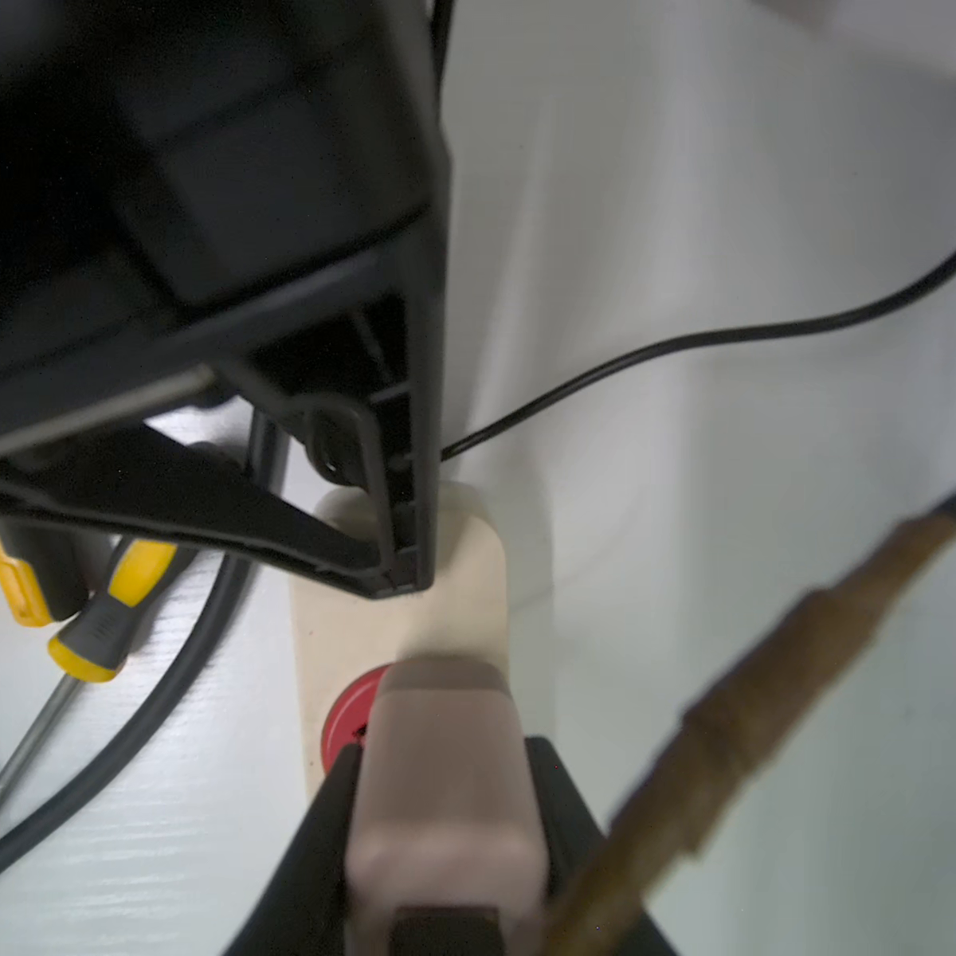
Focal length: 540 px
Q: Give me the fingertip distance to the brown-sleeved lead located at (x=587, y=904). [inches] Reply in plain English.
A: The distance separating the brown-sleeved lead located at (x=587, y=904) from the fingertips is 1.5in.
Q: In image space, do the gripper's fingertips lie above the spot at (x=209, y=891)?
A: Yes.
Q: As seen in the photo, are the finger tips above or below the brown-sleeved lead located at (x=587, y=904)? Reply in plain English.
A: The finger tips appear above the brown-sleeved lead located at (x=587, y=904) in the photo.
